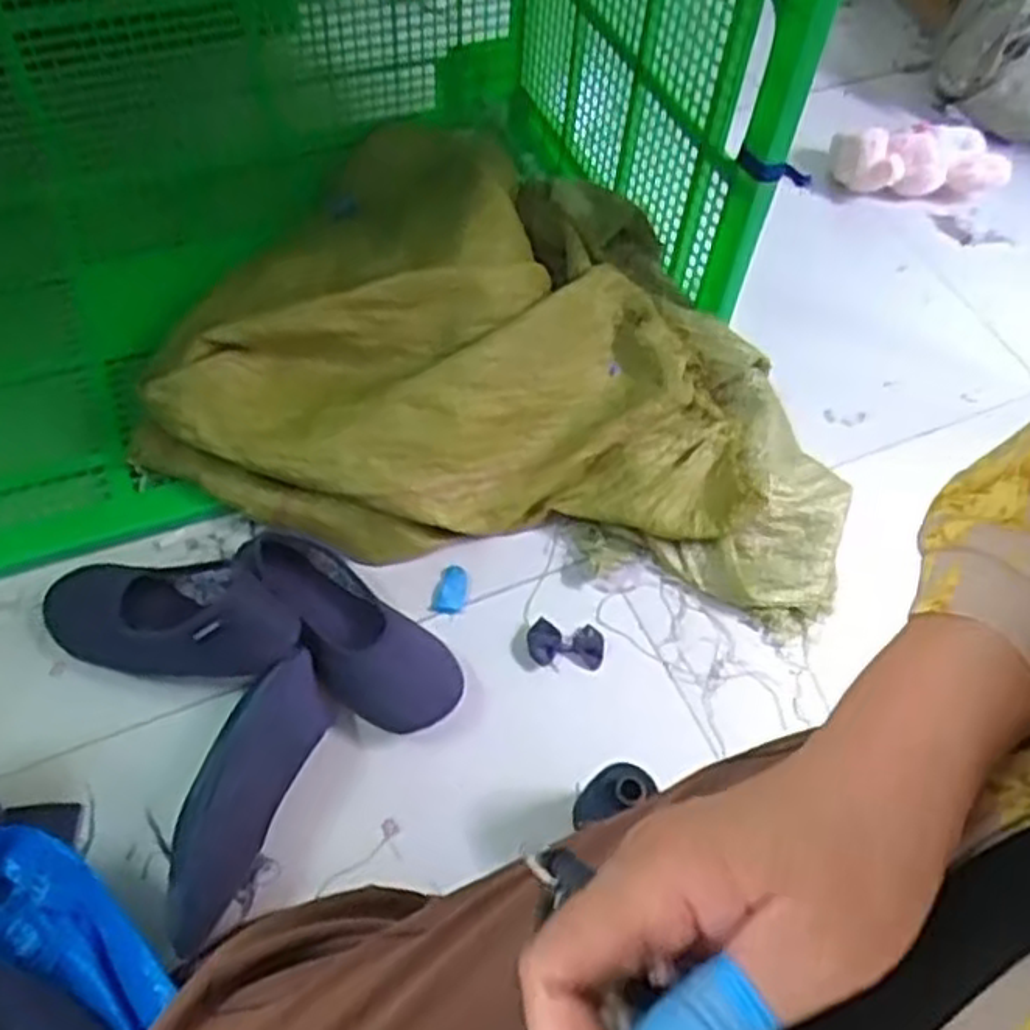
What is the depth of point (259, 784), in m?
0.75
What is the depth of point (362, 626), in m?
0.83
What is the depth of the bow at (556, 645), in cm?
91.1
